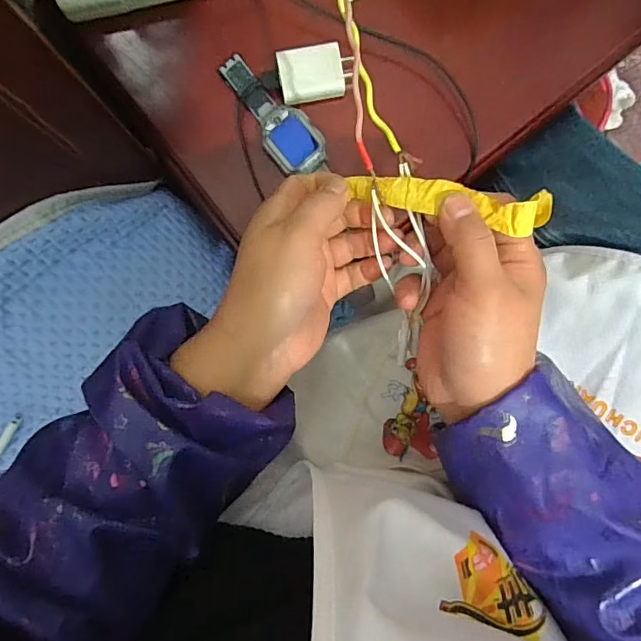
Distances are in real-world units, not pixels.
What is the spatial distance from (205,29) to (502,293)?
0.344 meters

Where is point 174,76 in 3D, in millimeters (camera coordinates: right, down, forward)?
(-124, -208, 420)

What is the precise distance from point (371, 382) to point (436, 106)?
25.5 cm

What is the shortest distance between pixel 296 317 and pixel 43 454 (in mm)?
147

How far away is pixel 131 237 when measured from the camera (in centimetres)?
43.5

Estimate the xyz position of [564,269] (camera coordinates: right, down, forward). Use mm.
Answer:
(171, -36, 345)

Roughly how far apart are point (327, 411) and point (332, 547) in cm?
17.7

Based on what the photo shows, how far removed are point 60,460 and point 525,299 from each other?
24.3 centimetres

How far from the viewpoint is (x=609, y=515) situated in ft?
0.752

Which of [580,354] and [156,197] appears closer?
[580,354]

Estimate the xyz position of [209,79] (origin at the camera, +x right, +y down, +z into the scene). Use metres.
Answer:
(-0.094, -0.205, 0.418)

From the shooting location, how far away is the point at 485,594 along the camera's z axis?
236 millimetres

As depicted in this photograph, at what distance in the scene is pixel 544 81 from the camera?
50.9 cm

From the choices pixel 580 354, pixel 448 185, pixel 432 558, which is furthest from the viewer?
pixel 580 354

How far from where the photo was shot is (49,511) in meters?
0.227

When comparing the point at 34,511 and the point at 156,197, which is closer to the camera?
the point at 34,511

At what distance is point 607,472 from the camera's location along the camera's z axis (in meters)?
0.240

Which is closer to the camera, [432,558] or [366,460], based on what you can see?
[432,558]

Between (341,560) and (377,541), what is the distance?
0.069ft

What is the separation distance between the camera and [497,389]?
0.242 meters

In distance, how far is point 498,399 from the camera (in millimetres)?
242

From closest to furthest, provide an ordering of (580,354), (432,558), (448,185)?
(432,558), (448,185), (580,354)

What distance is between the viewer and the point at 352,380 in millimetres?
385
